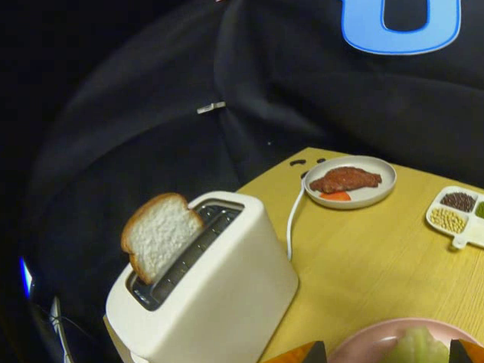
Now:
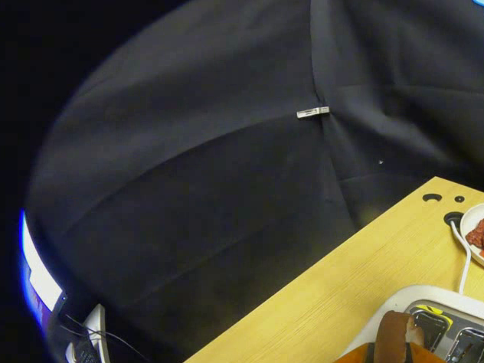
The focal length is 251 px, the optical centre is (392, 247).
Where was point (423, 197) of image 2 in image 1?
[291, 163]
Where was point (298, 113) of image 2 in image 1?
[198, 110]
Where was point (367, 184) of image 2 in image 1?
[257, 164]
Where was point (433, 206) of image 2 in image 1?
[297, 168]
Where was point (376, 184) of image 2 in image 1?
[265, 164]
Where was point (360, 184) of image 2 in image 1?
[251, 164]
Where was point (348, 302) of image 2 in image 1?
hidden
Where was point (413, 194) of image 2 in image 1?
[283, 163]
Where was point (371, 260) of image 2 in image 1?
hidden
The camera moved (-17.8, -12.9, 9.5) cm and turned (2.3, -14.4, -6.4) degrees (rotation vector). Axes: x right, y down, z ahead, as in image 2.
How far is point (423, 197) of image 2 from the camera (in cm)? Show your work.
Same point in image 1: (291, 163)
Lens distortion: too large to triangulate
Depth: about 63.8 cm
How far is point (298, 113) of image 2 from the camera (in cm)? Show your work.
Same point in image 1: (198, 110)
Lens distortion: too large to triangulate
Depth: about 64.0 cm
